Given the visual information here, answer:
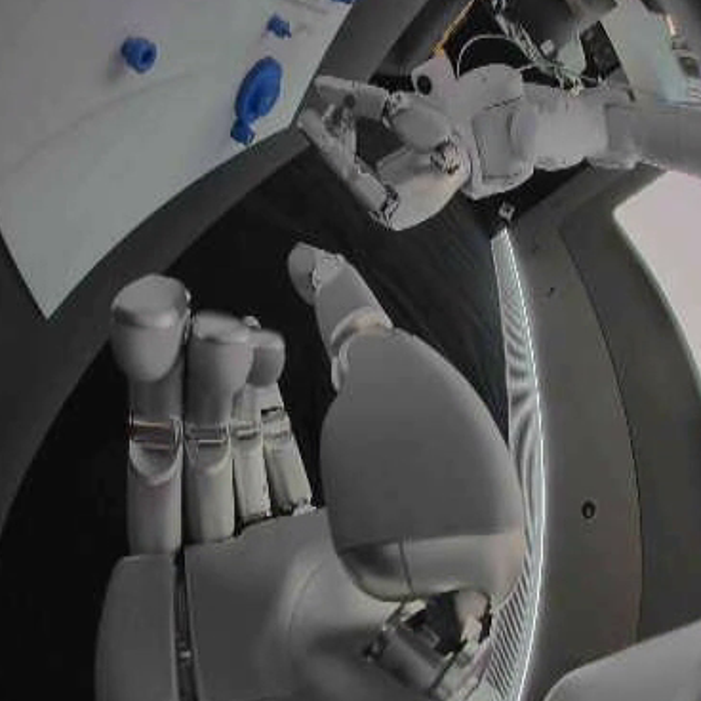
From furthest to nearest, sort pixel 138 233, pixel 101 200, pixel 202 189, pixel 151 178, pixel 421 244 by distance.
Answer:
1. pixel 421 244
2. pixel 202 189
3. pixel 138 233
4. pixel 151 178
5. pixel 101 200

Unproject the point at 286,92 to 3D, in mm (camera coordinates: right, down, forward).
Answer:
(-73, -266, 261)

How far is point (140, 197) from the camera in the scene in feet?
0.489

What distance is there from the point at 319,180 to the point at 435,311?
0.812 meters

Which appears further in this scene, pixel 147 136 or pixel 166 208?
pixel 166 208

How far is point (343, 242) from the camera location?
1.107m

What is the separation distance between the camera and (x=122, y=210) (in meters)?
0.137

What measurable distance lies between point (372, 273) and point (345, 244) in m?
0.155

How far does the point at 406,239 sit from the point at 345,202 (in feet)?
1.310

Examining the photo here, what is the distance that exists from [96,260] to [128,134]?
3.47 inches

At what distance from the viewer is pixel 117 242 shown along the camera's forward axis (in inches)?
5.85

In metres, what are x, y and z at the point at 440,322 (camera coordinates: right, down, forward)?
(0.500, -0.123, 1.383)

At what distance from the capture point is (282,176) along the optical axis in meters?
1.002

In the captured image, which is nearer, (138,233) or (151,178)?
(151,178)

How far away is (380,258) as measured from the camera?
120.2 cm

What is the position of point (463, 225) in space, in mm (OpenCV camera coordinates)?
(1007, -871, 2071)

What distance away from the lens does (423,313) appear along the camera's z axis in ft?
4.266

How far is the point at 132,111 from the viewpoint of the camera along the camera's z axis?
0.091 metres

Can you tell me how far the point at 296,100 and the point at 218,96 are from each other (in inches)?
7.22

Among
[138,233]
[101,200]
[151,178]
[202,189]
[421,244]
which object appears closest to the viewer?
[101,200]

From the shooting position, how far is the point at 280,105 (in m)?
0.275
